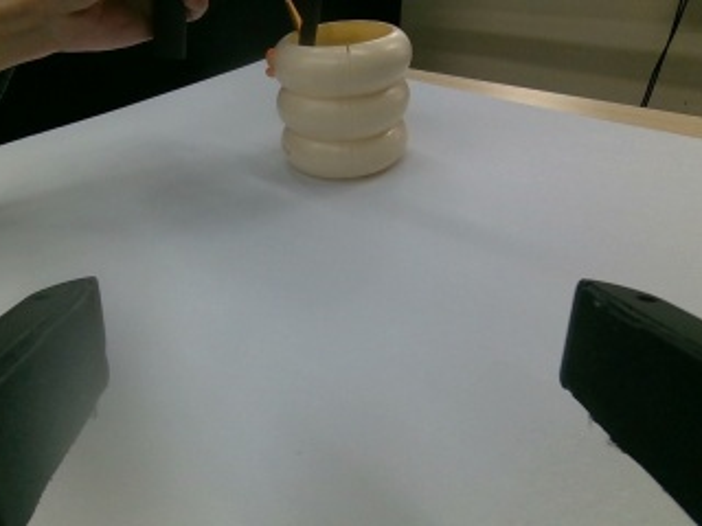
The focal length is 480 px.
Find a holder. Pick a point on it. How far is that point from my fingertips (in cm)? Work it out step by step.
Where the fingertips would meet: at (326, 289), depth ~ 11.2 cm
Holder: at (345, 99), depth ~ 33.1 cm
Forward = object depth - fingertip depth = 33.1 - 11.2 = 21.9 cm
Right of the fingertips ~ 3.1 cm
Down from the fingertips ~ -11.9 cm
Straight-line distance = sqrt(forward**2 + right**2 + down**2) = sqrt(21.9**2 + 3.1**2 + (-11.9)**2) = 25.1 cm
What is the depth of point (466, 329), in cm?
23.4
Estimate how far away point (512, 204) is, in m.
0.317
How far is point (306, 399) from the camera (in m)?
0.213
